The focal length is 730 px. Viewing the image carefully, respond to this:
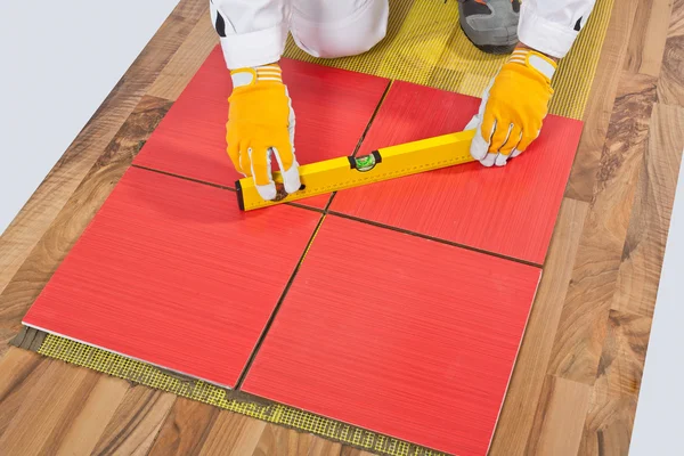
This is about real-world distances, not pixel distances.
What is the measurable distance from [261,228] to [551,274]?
936mm

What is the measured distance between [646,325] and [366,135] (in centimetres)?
112

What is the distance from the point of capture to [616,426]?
6.59 feet

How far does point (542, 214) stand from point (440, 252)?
14.9 inches

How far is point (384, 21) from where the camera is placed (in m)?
2.87

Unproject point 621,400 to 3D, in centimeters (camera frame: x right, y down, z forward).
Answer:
(79, 49, 205)

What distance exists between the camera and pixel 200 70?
2867mm

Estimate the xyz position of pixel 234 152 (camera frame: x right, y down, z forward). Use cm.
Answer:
(-33, -23, 225)

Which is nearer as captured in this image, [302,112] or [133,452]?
[133,452]

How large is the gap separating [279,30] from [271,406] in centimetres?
118

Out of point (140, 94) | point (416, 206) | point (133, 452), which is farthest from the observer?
point (140, 94)

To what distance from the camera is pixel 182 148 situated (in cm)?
260

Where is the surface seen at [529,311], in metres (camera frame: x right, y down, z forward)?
(0.57, 0.25, 2.20)

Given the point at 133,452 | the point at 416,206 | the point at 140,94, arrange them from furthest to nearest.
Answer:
the point at 140,94, the point at 416,206, the point at 133,452

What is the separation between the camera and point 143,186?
2.50 meters

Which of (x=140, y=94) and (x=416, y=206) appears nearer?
(x=416, y=206)

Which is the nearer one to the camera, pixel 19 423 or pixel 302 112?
pixel 19 423

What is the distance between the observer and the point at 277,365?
6.85ft

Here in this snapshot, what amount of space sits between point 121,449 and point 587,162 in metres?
1.79

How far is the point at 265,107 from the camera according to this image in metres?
2.26

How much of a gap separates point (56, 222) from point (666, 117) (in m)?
2.22

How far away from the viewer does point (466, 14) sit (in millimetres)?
2879

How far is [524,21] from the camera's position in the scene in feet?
7.63
